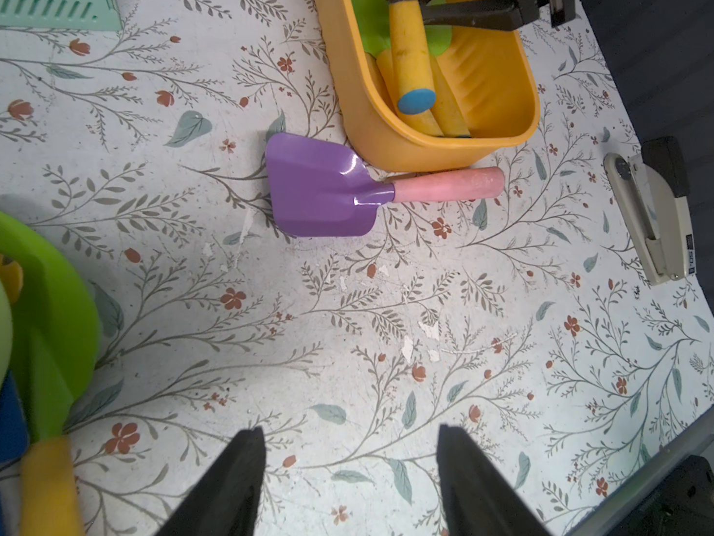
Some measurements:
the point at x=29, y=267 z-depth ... 6.2 inches
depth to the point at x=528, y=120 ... 10.4 inches
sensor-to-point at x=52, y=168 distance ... 7.1 inches
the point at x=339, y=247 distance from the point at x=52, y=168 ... 7.0 inches
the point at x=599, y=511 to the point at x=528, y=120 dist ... 12.2 inches
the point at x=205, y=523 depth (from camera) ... 2.4 inches
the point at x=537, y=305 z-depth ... 12.2 inches
